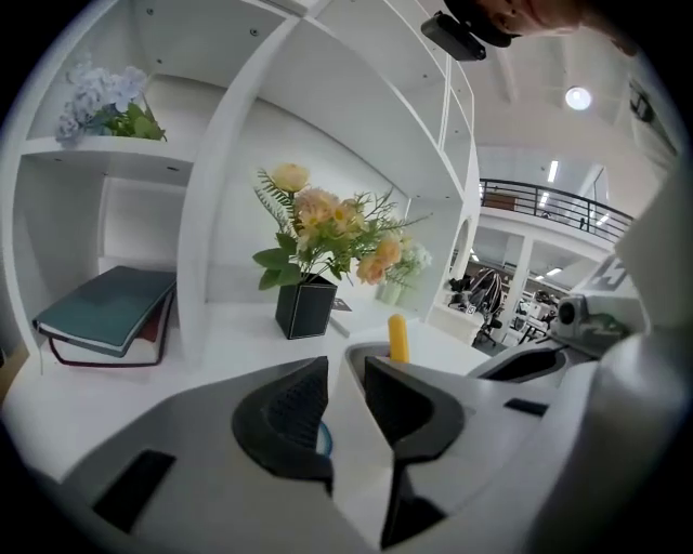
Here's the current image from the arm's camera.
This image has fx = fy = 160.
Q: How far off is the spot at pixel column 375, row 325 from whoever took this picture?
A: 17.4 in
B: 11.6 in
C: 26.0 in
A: A
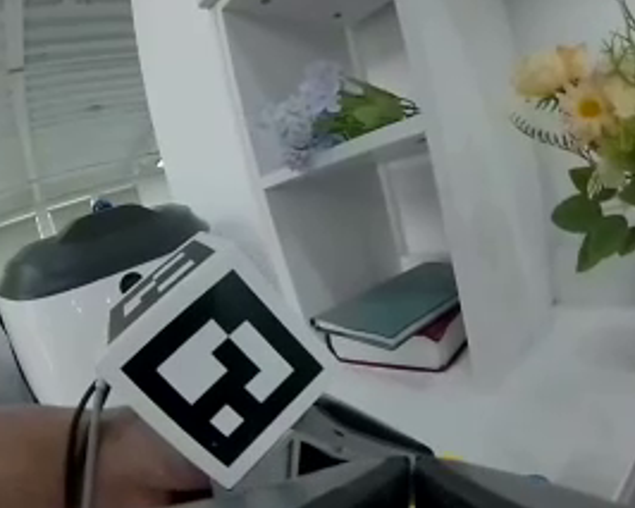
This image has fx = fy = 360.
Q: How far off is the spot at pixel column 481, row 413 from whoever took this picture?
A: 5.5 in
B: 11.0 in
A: B
